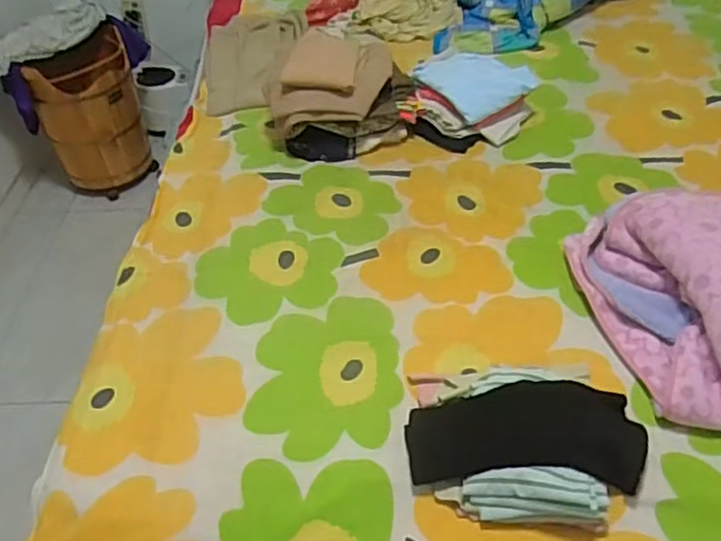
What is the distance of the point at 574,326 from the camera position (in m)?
1.195

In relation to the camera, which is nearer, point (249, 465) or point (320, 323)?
point (249, 465)

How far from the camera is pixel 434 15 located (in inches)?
81.33

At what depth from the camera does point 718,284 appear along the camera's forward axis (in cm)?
105.4

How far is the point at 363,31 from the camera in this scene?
2046 millimetres

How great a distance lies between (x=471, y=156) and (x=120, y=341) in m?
0.898

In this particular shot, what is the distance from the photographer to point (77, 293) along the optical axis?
6.356 ft

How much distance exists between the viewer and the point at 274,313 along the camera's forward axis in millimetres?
1236

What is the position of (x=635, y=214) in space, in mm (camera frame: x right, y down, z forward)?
(515, -105, 1254)

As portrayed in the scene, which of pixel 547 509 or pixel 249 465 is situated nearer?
pixel 547 509

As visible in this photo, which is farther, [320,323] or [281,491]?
[320,323]

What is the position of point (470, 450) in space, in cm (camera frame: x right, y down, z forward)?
(16.5, 27.1, 100.5)

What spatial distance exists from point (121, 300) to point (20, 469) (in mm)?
626

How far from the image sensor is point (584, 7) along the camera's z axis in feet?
7.002

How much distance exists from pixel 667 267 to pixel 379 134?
736 mm

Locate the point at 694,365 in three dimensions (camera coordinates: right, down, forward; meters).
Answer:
(0.514, 0.147, 1.030)

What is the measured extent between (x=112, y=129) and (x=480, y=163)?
51.13 inches

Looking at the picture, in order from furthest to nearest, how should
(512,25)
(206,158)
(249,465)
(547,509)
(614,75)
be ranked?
1. (512,25)
2. (614,75)
3. (206,158)
4. (249,465)
5. (547,509)

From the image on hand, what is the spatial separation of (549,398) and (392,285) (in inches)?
14.67

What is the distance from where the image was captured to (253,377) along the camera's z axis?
113.7 cm

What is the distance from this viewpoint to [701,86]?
5.924 ft

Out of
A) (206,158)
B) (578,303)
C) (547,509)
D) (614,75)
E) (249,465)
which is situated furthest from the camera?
(614,75)

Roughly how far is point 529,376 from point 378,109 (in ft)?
2.553
